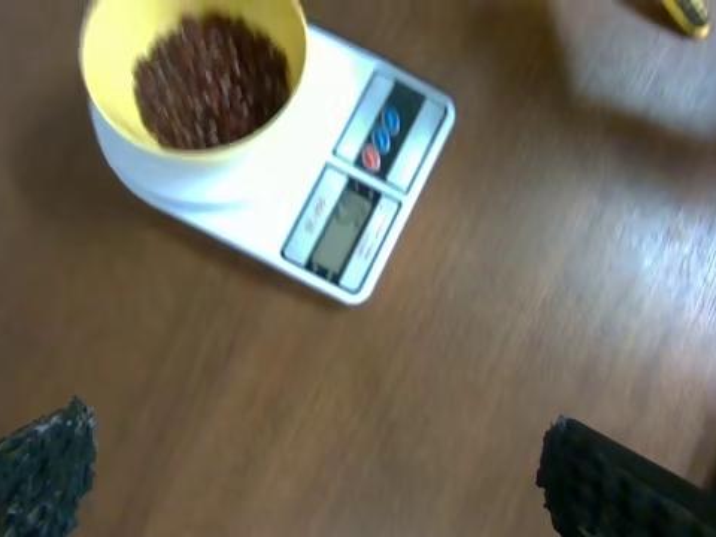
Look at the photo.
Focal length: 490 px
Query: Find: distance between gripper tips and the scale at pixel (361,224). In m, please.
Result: 0.23m
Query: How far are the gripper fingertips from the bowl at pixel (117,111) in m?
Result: 0.24m
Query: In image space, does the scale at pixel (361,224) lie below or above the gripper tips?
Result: above
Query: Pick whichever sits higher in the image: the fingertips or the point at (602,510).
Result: the fingertips
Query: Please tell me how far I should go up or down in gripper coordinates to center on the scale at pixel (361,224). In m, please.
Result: 0.04m down
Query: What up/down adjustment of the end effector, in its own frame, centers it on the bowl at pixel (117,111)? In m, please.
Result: 0.03m up
